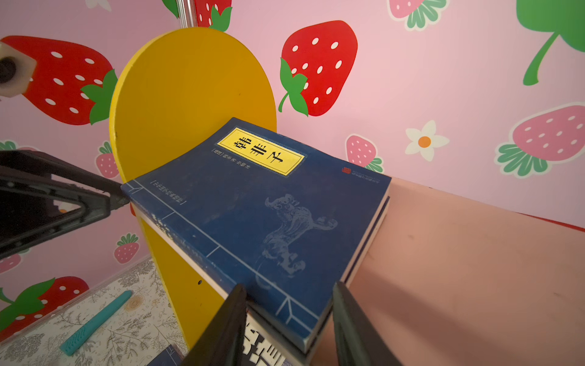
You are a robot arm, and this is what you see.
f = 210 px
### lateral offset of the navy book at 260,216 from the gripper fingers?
left: 0.7 inches

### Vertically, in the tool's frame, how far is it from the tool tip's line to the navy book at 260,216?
up: 0.2 inches

